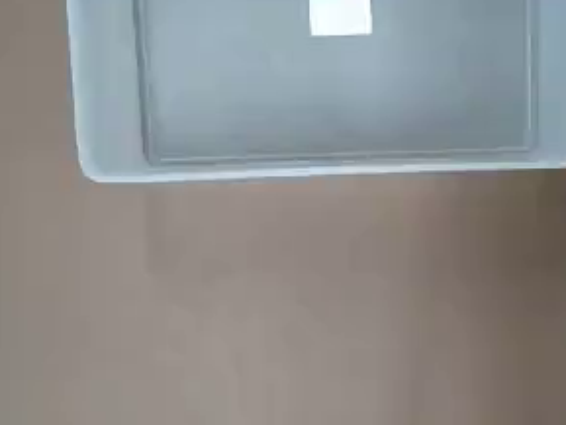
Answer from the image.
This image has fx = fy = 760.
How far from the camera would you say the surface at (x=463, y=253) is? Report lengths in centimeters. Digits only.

57.7

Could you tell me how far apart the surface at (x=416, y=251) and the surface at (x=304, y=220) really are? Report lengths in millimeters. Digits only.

89

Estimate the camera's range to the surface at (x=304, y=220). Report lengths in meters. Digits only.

0.592

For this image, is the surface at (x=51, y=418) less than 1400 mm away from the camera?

yes

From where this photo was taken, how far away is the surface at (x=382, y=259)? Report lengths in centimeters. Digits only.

58.5

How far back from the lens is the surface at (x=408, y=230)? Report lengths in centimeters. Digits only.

58.2

